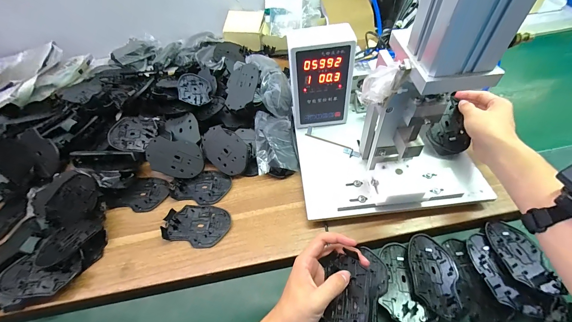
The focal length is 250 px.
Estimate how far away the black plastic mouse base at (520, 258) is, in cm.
38.8
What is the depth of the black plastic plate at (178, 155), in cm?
50.2
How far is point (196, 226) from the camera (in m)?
0.441
